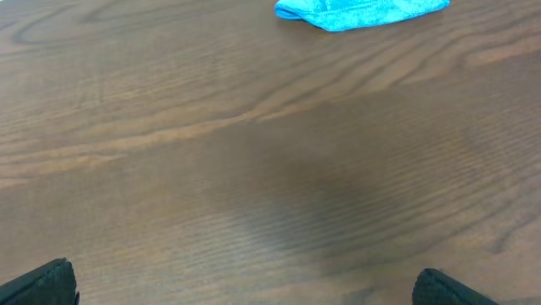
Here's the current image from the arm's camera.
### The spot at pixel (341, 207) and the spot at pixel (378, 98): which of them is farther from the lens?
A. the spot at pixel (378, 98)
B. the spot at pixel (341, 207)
A. the spot at pixel (378, 98)

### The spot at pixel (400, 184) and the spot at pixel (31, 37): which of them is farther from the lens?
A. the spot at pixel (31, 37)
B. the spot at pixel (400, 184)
A. the spot at pixel (31, 37)

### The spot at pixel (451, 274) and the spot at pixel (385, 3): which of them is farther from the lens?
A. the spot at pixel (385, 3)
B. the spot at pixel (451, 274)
A. the spot at pixel (385, 3)

